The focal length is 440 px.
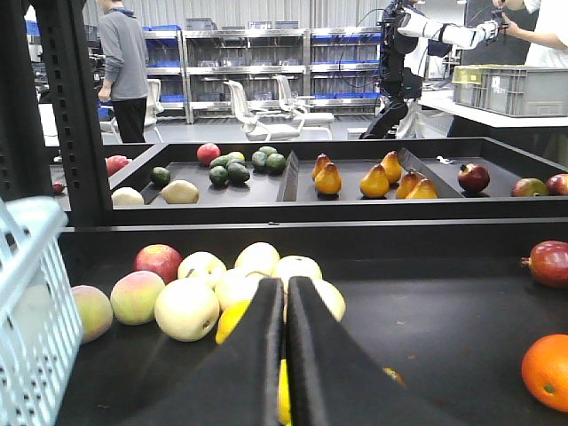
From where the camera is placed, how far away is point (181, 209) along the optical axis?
0.921 metres

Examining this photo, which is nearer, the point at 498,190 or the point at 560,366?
the point at 560,366

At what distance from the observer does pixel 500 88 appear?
219.6 centimetres

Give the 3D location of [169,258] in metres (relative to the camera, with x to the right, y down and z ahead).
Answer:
(-0.185, 0.098, 0.731)

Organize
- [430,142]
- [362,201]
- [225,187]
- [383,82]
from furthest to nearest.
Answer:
[383,82], [430,142], [225,187], [362,201]

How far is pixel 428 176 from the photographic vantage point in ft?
4.074

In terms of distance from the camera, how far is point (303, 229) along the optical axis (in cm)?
81.9

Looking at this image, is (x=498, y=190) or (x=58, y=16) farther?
(x=498, y=190)

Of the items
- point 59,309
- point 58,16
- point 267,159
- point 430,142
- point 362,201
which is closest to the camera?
point 59,309

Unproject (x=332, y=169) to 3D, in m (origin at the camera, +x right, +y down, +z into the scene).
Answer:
(0.137, -0.082, 1.187)

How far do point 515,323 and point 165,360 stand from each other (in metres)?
0.485

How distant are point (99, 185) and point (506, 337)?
0.743 metres

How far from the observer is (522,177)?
4.351 feet

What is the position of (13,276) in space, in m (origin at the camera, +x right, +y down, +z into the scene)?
(-0.205, 0.059, 0.341)

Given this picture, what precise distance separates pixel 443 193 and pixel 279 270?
604mm

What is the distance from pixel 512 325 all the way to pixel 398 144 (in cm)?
104.9

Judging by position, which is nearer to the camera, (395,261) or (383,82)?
(395,261)

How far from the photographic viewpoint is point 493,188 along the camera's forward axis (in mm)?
1236

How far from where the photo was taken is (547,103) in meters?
2.086

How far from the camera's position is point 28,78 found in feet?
2.702

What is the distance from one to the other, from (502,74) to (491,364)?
6.553 ft

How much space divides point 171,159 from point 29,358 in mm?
1282

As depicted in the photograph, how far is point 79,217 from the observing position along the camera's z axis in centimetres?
84.7
